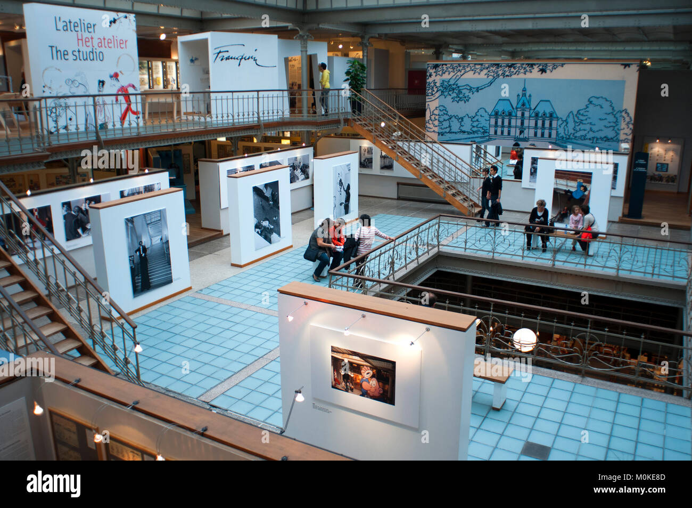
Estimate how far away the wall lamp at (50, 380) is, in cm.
417.2
